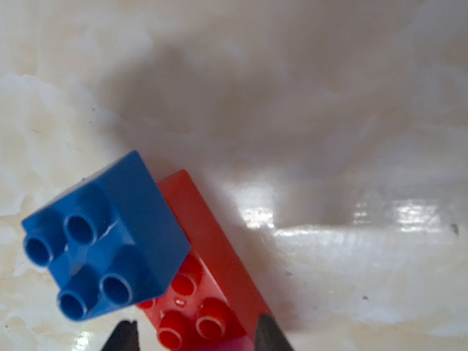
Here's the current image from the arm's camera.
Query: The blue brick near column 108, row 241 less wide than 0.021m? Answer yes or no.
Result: No.
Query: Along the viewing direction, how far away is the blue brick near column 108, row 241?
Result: 3.6in.
